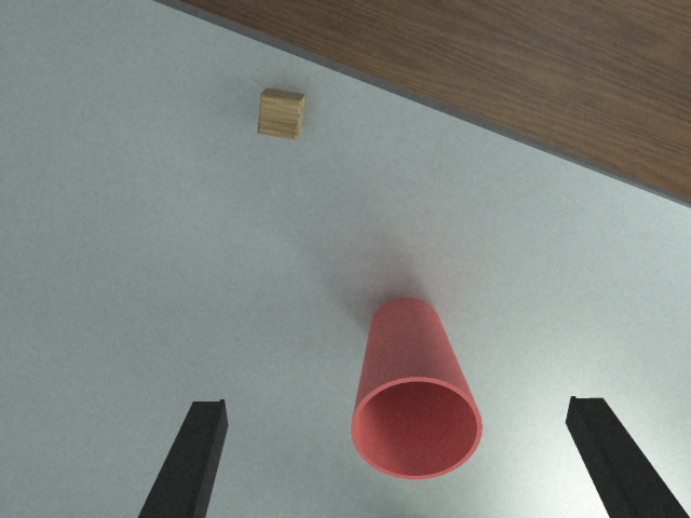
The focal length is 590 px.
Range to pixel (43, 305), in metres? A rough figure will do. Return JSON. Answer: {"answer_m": 0.44}
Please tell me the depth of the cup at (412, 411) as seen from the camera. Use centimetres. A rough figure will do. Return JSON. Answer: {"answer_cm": 39}
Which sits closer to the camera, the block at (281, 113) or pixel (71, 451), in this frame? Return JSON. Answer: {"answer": "block at (281, 113)"}
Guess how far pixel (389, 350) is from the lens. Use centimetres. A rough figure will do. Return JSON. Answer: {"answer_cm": 36}
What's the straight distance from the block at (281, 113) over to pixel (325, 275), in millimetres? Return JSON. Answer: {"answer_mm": 123}
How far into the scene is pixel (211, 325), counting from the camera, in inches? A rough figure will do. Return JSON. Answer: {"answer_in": 17}
